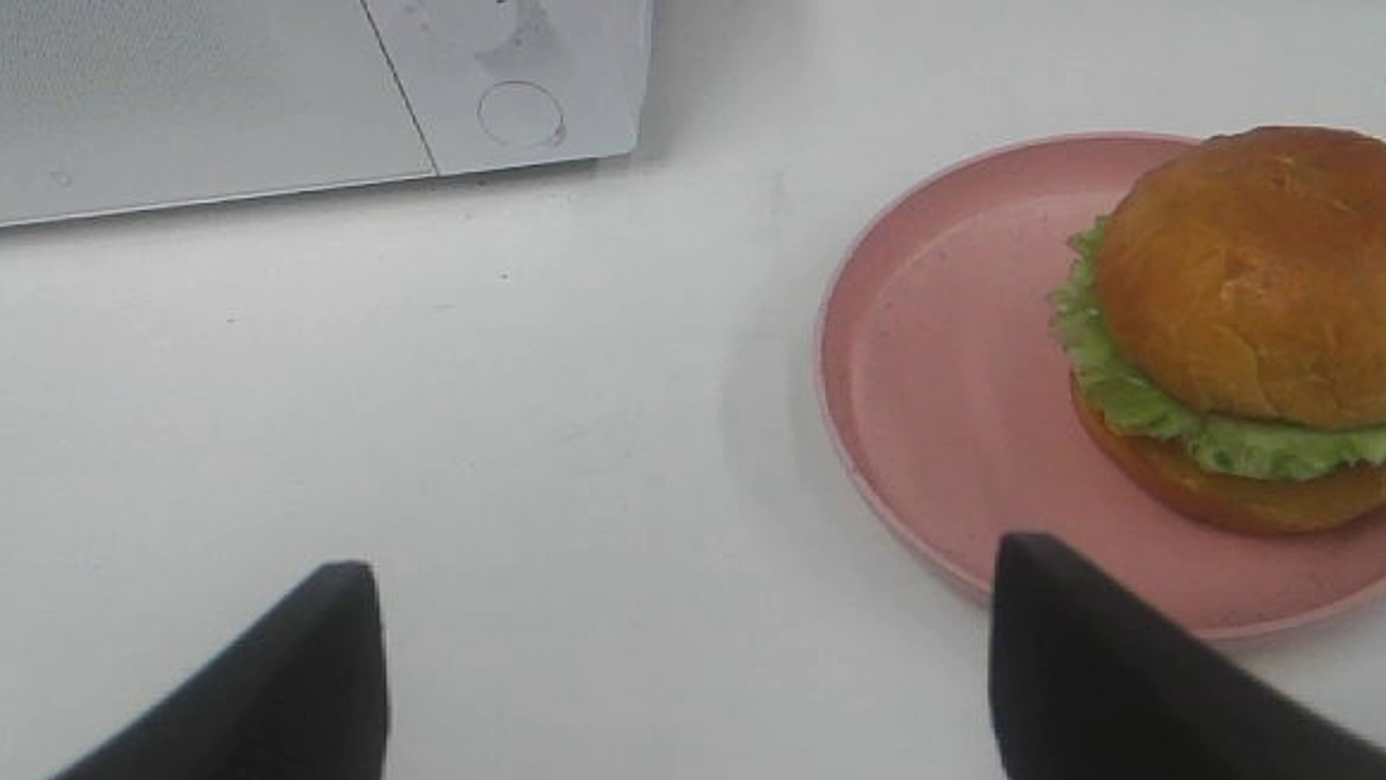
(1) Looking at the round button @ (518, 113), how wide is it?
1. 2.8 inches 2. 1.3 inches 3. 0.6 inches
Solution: 2
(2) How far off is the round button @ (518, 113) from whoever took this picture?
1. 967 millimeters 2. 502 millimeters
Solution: 2
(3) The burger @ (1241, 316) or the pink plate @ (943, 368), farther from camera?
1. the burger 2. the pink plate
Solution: 2
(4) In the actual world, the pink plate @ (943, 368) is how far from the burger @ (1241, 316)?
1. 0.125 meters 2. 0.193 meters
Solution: 1
